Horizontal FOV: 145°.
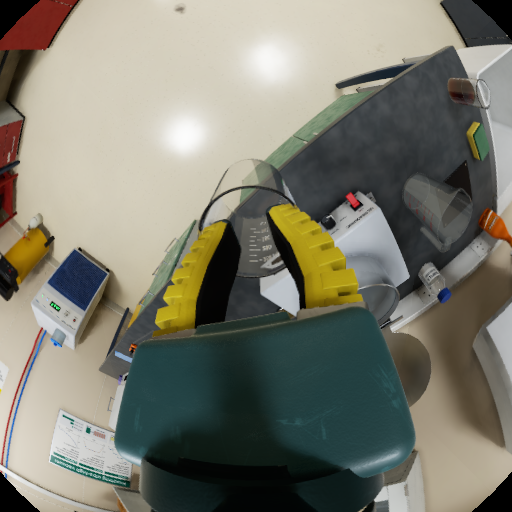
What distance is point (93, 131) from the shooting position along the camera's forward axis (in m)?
0.882

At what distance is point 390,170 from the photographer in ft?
1.133

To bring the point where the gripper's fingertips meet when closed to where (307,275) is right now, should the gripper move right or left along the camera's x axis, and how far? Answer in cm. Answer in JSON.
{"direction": "right", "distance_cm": 2.2}

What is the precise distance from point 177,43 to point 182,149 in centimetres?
71.3

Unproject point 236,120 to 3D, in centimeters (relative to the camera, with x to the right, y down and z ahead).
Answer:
(-11.1, -77.4, 97.0)

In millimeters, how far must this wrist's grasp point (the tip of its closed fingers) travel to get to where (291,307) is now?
361

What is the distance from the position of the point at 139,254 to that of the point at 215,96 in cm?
136.0

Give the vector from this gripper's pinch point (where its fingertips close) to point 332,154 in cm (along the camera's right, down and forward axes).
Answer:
(14.9, -18.0, 19.6)

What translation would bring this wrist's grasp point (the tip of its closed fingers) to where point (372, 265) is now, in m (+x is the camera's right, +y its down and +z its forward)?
(0.223, 0.034, 0.199)

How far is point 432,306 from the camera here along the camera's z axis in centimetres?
53.1

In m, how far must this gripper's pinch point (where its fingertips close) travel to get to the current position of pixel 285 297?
0.325

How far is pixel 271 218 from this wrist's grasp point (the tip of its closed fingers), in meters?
0.022

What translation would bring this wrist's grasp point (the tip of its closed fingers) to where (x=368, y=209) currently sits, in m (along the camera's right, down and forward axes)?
(0.208, -0.069, 0.183)

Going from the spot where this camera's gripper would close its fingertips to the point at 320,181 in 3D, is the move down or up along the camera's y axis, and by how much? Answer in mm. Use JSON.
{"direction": "up", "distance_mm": 133}

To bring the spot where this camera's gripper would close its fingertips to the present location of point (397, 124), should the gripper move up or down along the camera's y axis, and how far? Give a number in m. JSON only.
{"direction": "up", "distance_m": 0.255}

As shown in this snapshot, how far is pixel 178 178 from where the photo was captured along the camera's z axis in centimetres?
117.6

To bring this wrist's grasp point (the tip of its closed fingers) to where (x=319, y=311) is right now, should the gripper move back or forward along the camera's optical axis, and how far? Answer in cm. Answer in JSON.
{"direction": "back", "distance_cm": 8.1}

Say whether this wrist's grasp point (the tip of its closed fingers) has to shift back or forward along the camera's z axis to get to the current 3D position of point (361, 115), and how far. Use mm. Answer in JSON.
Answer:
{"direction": "forward", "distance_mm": 142}

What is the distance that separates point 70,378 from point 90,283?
3.356ft

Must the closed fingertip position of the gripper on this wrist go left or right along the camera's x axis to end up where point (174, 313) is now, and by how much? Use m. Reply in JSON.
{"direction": "left", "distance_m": 0.032}
